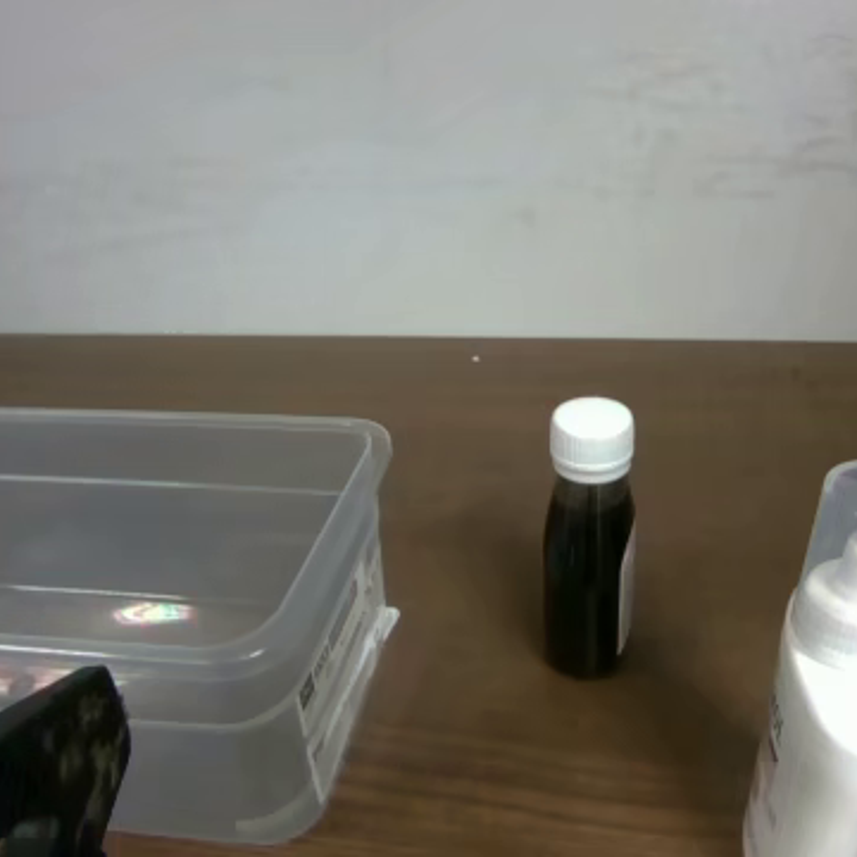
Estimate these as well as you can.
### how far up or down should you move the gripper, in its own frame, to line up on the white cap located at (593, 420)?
Down: 4.2 cm

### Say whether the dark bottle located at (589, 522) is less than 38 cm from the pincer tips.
Yes

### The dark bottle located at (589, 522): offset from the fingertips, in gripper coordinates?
Right: 3.3 cm, then down: 7.9 cm, then forward: 17.2 cm

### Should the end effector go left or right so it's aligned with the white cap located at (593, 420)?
Right

